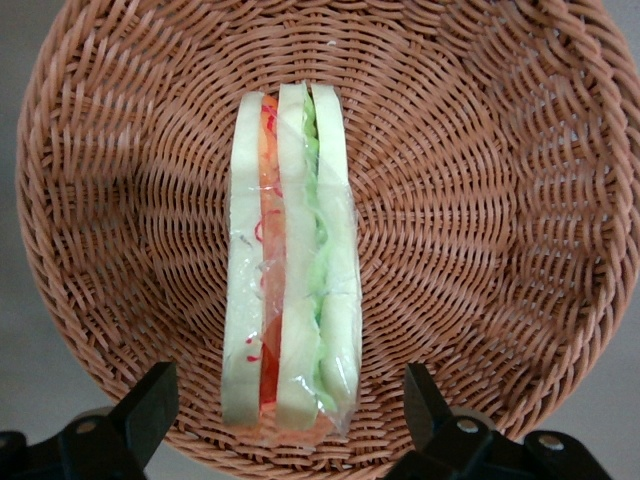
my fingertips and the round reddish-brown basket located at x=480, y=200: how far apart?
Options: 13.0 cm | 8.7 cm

13.0 cm

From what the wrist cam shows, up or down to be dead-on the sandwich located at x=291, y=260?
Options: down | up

up

